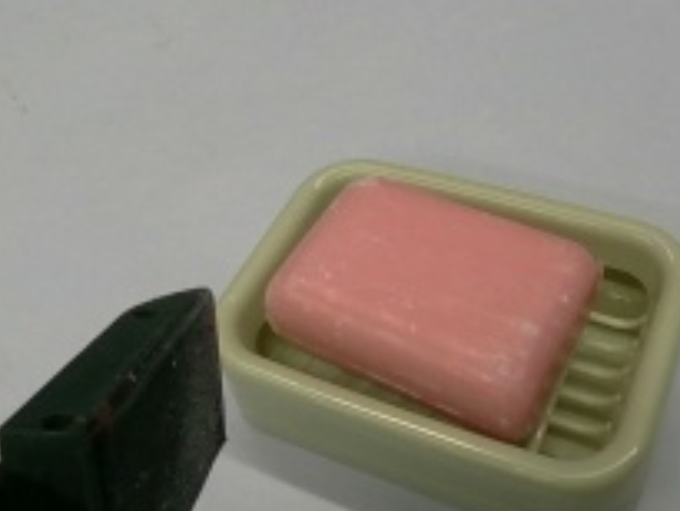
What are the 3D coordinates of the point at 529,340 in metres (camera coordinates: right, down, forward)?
(0.045, 0.020, 0.167)

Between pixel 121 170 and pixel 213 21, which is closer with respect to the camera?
pixel 121 170

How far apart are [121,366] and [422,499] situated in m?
0.133

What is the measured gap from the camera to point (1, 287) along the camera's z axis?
10.91 inches

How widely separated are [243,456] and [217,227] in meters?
0.094

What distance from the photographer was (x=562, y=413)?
184mm

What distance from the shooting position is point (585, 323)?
0.183 metres

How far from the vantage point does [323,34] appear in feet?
1.108

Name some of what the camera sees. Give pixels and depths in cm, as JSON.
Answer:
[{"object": "pale green soap dish", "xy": [429, 449], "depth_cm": 17.0}]

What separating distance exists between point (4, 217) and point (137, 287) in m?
0.076

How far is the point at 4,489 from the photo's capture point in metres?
0.069

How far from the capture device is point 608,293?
20.3 cm

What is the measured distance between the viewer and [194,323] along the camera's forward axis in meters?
0.091

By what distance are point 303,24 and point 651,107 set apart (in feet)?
0.535

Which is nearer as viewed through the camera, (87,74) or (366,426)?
(366,426)

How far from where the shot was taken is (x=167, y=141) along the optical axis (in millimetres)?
311

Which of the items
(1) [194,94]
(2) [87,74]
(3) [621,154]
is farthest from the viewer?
(2) [87,74]

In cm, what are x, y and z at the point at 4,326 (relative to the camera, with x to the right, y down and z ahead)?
(-11.6, 2.6, 26.4)
